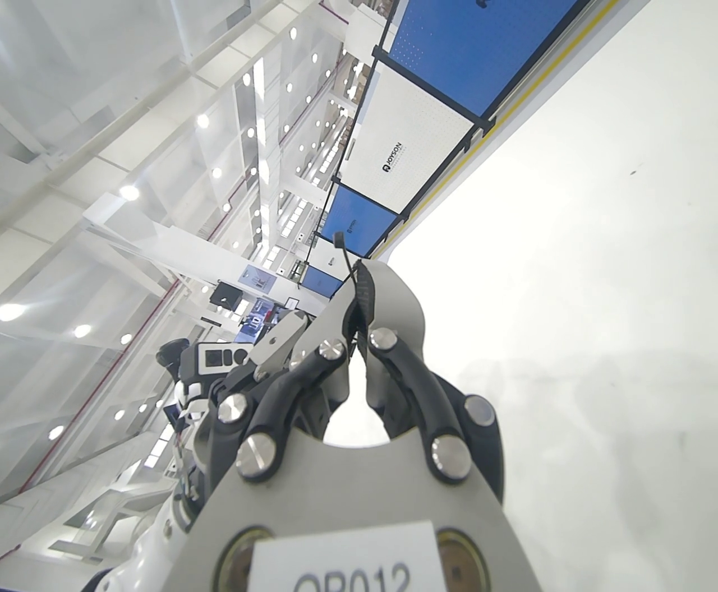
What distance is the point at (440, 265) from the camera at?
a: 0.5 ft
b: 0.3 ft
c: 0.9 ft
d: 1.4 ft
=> d
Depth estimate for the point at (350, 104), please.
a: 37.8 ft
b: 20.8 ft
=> b
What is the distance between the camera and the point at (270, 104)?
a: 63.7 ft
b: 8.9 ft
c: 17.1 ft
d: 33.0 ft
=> c
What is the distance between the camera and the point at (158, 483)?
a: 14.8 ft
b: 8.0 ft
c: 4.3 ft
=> a
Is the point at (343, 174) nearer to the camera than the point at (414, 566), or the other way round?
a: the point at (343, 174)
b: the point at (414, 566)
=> b
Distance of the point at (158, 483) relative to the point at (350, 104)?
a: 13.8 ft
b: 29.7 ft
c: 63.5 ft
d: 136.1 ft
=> b
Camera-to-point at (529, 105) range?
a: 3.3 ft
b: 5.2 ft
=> b
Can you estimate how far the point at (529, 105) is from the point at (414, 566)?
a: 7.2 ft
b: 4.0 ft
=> a
